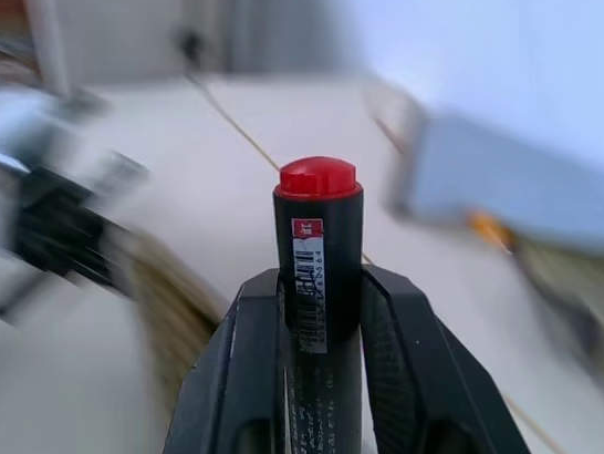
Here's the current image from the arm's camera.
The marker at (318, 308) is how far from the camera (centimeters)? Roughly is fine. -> That's 9 centimeters.
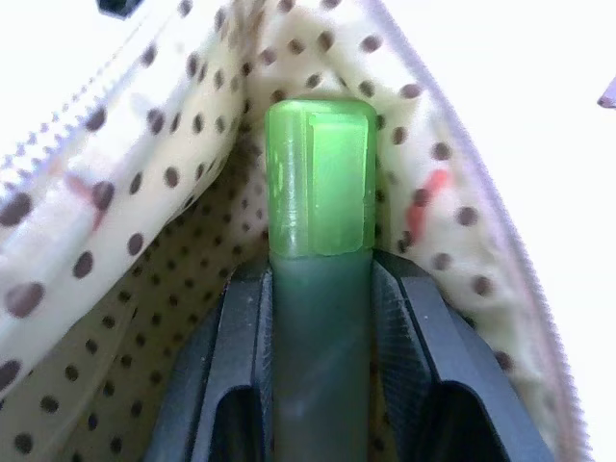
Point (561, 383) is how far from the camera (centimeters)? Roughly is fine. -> That's 7 centimeters.
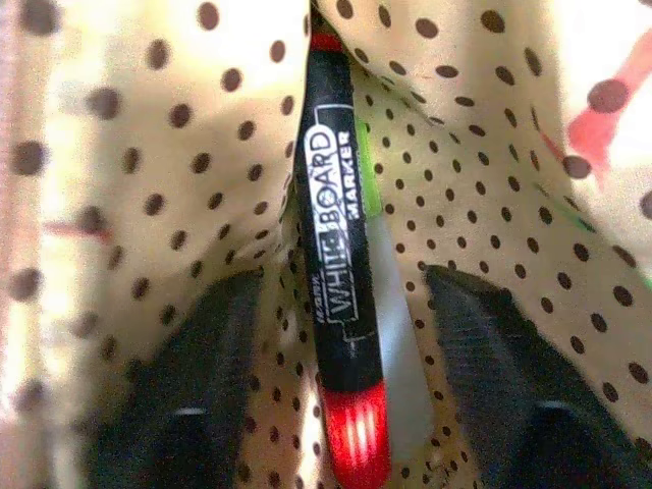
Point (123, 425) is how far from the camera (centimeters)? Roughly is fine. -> That's 6 centimeters.
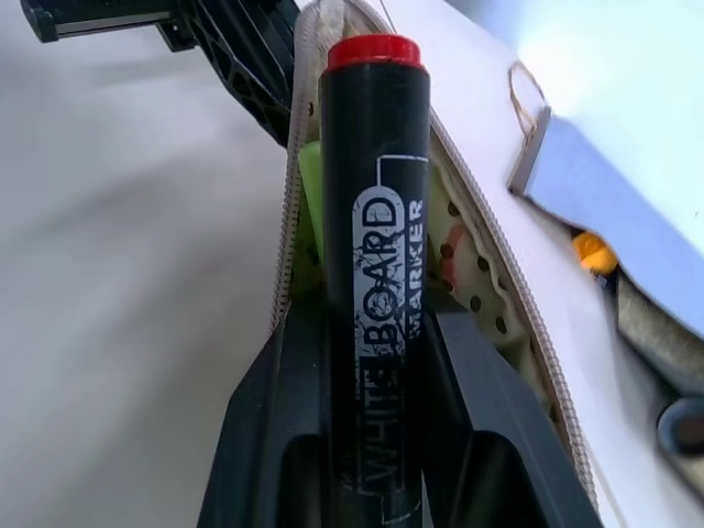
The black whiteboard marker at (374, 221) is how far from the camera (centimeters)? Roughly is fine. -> That's 7 centimeters.
